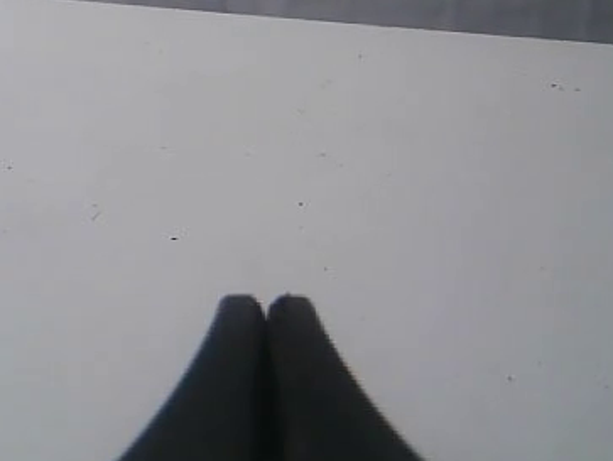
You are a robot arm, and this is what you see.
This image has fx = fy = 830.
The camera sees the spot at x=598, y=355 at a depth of 16.7 inches.
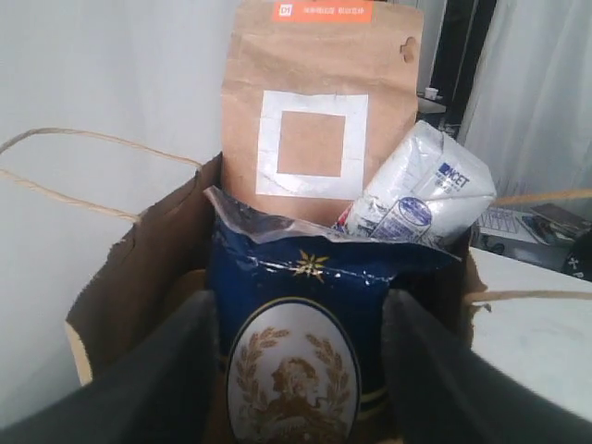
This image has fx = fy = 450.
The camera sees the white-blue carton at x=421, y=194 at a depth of 7.9 inches.
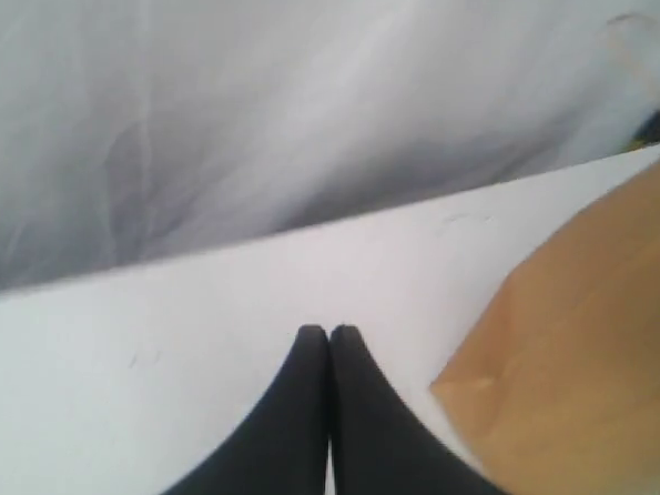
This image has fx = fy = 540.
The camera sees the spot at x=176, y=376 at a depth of 16.1 inches.
